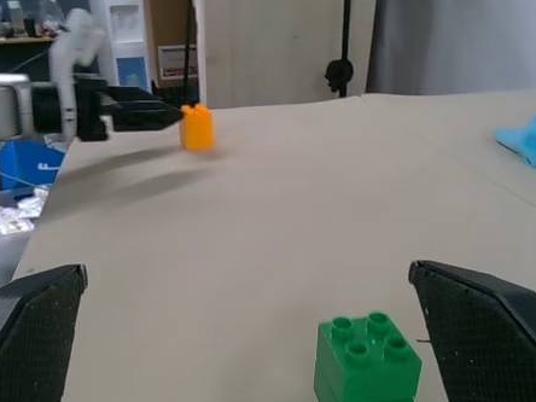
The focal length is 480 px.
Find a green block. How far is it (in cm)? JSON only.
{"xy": [368, 362], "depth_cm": 18.3}
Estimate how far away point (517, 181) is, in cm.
42.3
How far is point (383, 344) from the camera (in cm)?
19.0
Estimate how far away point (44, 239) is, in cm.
35.7
